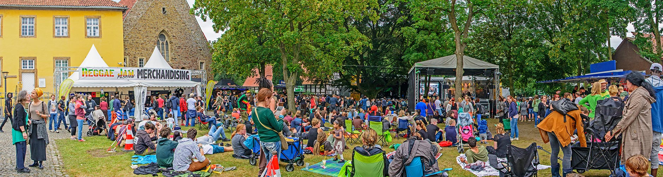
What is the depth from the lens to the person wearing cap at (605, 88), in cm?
790.8
